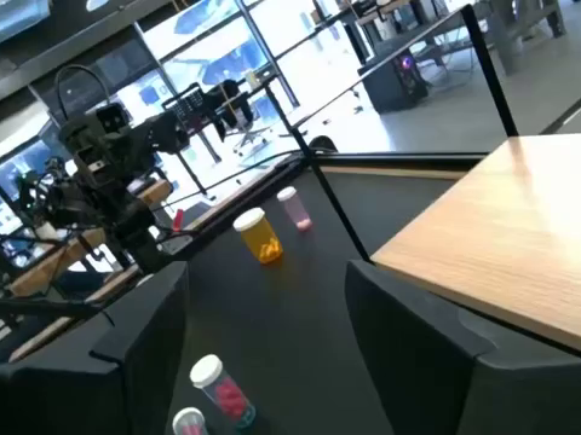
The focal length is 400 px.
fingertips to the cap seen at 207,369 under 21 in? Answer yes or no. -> Yes
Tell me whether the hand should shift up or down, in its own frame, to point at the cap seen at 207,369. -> Down
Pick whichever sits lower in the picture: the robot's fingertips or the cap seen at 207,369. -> The cap seen at 207,369
